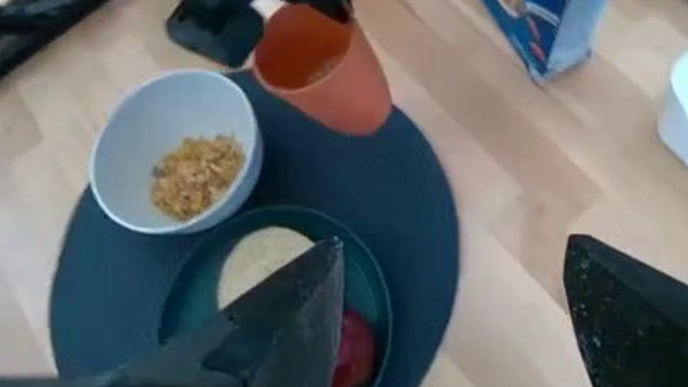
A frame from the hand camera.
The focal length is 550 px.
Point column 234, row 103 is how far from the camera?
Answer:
507 millimeters.
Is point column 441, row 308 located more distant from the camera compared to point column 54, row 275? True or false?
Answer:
False.
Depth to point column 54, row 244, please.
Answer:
572 millimeters.
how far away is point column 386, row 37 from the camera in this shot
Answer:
548 millimeters.
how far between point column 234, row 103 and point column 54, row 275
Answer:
244 millimeters.
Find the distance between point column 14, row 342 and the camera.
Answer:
550 millimeters.
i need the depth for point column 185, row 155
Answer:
543 millimeters.
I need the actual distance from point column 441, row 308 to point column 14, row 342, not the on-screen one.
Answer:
403 millimeters.
